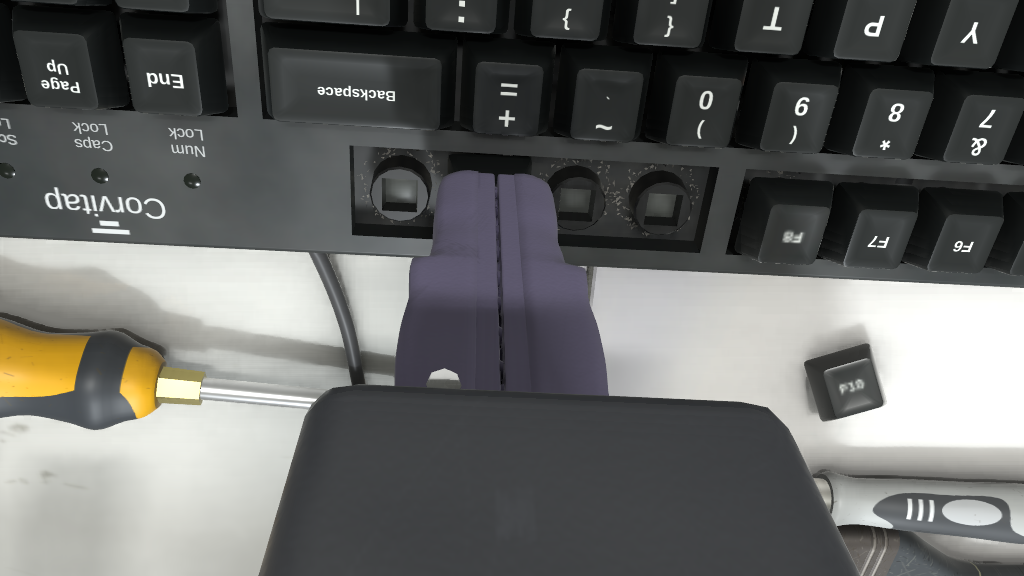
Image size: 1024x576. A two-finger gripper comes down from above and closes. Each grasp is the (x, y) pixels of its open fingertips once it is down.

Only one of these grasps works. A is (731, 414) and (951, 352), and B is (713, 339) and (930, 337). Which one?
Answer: A

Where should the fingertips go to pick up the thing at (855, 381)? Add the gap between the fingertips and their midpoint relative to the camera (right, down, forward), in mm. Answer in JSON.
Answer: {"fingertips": [[770, 412], [910, 338]], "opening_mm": 42, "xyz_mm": [89, 24, 217]}

